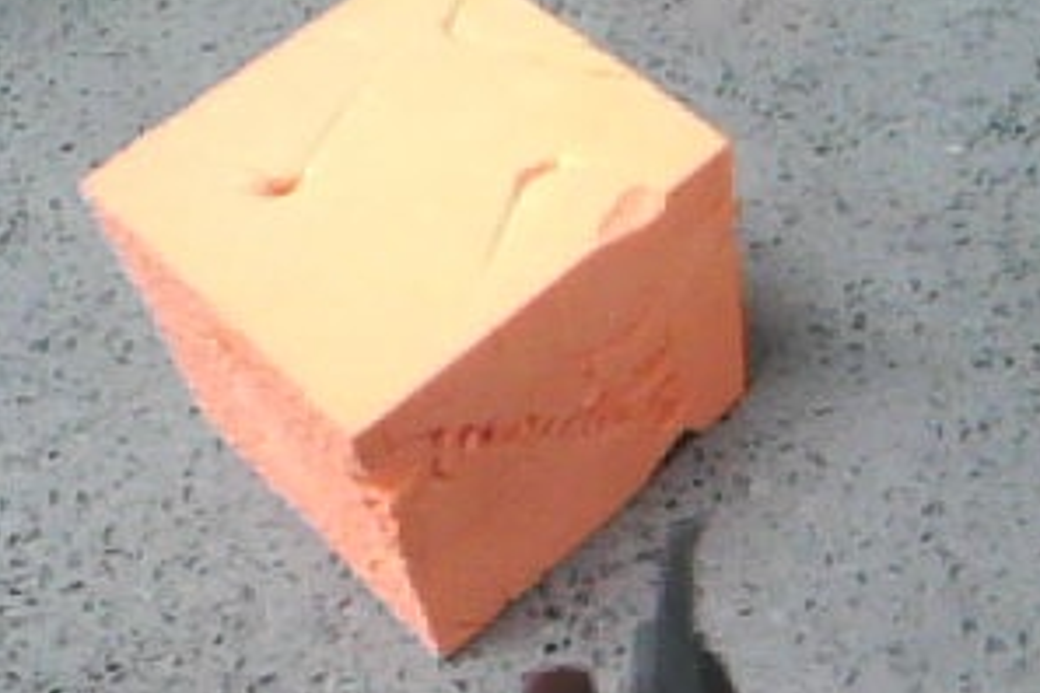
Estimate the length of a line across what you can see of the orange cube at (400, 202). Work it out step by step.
Actual span ≈ 8.0 cm
Edges: (269, 54), (642, 477)
Span in pixels = √((642 - 269)² + (477 - 54)²) = 564 px
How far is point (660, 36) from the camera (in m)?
0.315
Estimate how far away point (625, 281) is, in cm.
21.9
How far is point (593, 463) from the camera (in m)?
0.241
